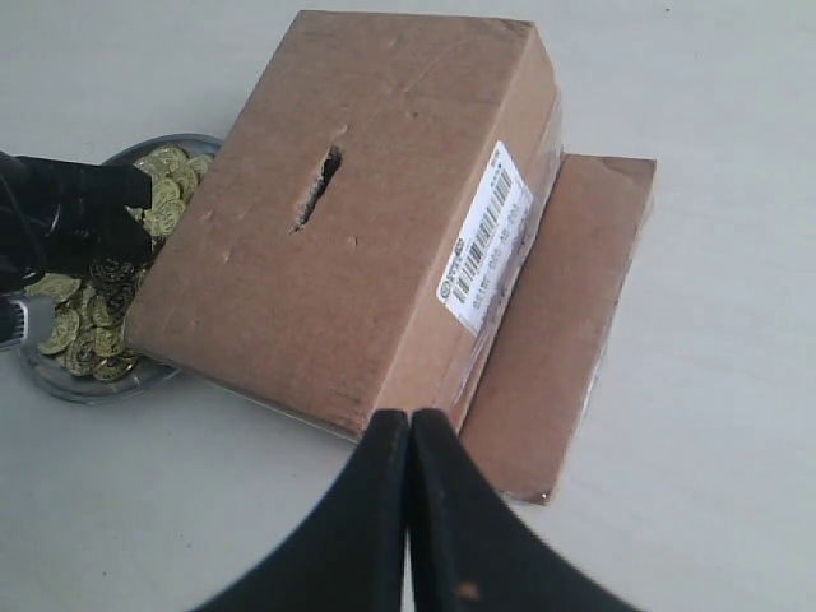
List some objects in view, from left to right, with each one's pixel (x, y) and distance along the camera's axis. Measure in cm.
1. round metal tray: [43, 371]; 41.3 cm
2. gold coin: [61, 288]; 44.4 cm
3. gold coin: [66, 328]; 42.7 cm
4. gold coin: [80, 357]; 41.4 cm
5. gold coin: [83, 306]; 43.2 cm
6. gold coin: [103, 314]; 42.3 cm
7. gold coin: [109, 342]; 41.3 cm
8. gold coin: [112, 369]; 40.5 cm
9. gold coin: [154, 167]; 46.3 cm
10. gold coin: [166, 189]; 45.1 cm
11. gold coin: [166, 217]; 44.0 cm
12. gold coin: [172, 156]; 46.6 cm
13. gold coin: [184, 176]; 45.2 cm
14. gold coin: [199, 165]; 45.3 cm
15. brown cardboard box: [356, 242]; 26.1 cm
16. brown cardboard box: [527, 408]; 31.3 cm

